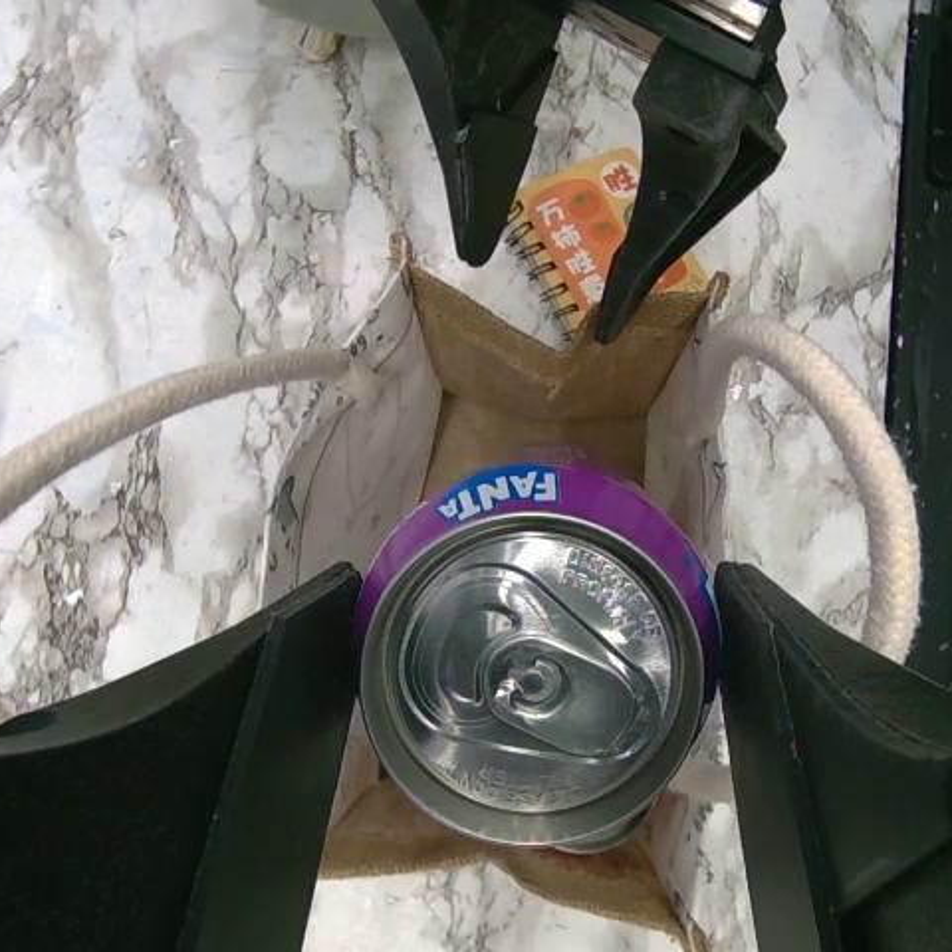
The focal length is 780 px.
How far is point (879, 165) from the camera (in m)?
0.45
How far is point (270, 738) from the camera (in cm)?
9.7
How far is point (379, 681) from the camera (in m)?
0.12
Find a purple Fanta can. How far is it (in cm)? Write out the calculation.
Pixel: (538, 639)
Edges: (516, 844), (555, 465)
Apparent size = sqrt((555 - 516)**2 + (844 - 465)**2) = 381 px
Real size ~ 6.1 cm
Distance from the camera = focal length * real size / apparent size = 780 * 6.1 / 381 = 12.5 cm
